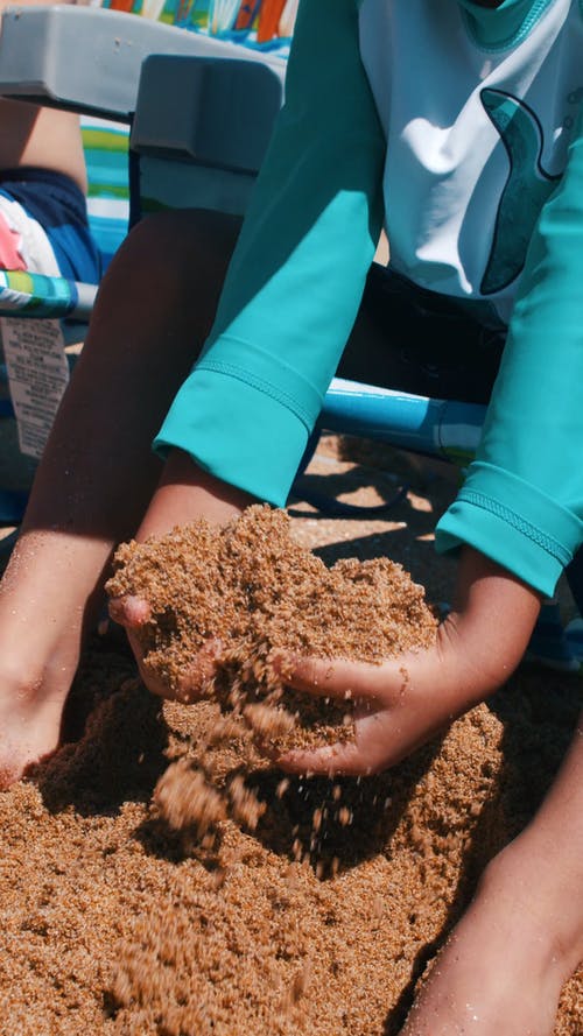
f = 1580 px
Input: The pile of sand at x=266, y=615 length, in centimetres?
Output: 16.0 centimetres
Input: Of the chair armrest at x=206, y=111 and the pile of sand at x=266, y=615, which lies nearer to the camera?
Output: The pile of sand
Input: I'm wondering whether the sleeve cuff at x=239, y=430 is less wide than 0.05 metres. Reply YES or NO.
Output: NO
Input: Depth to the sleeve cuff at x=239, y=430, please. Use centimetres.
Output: 83.0 centimetres
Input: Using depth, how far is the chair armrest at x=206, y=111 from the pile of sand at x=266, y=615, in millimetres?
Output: 455 millimetres
